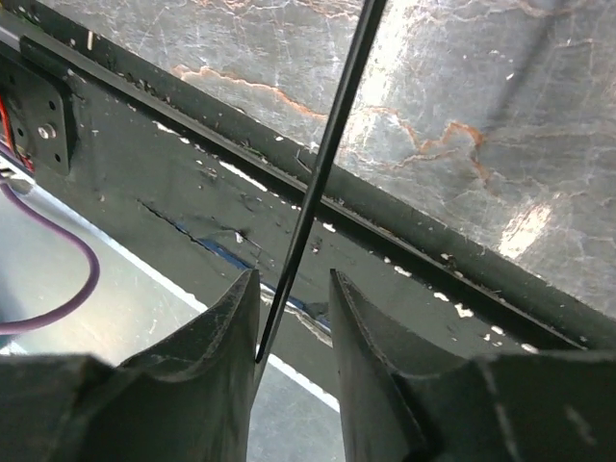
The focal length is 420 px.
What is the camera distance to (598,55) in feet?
0.422

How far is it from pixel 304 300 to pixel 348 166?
3.50 inches

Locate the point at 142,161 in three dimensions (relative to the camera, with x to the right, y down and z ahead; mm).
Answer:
(-103, -43, 256)

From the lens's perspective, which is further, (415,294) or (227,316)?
(415,294)

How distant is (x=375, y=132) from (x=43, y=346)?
1.737 ft

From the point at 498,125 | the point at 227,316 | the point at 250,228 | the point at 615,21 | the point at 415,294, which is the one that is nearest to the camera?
the point at 227,316

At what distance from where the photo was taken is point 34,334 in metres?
0.515

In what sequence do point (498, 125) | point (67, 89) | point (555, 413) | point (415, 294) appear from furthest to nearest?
point (67, 89), point (415, 294), point (498, 125), point (555, 413)

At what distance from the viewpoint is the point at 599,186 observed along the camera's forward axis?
0.145 m

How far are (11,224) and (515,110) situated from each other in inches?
17.76

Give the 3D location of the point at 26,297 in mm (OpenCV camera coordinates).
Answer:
(-328, 78, 473)

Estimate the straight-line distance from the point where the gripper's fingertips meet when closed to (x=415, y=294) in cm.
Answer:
7.9

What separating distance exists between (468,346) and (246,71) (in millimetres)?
168

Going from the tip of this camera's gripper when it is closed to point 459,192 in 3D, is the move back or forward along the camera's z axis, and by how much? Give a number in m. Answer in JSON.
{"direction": "forward", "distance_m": 0.021}

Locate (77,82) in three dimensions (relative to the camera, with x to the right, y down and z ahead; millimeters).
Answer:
(-144, -93, 255)

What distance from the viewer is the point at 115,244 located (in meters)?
0.315

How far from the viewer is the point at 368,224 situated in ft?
0.691

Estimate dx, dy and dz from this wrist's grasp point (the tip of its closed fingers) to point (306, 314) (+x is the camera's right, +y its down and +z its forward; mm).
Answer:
(4, 30, 92)

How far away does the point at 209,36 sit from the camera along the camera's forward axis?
19.4 centimetres

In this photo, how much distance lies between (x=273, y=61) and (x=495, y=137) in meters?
0.098

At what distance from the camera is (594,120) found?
13.7 cm

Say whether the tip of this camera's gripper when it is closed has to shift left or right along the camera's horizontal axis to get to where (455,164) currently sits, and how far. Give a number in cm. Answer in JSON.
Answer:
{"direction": "right", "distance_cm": 6.4}

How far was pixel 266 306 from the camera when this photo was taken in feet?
0.818

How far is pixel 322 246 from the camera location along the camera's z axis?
0.717 ft

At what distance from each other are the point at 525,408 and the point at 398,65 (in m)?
0.149

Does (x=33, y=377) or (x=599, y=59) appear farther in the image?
(x=599, y=59)

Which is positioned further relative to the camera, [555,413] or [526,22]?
[526,22]
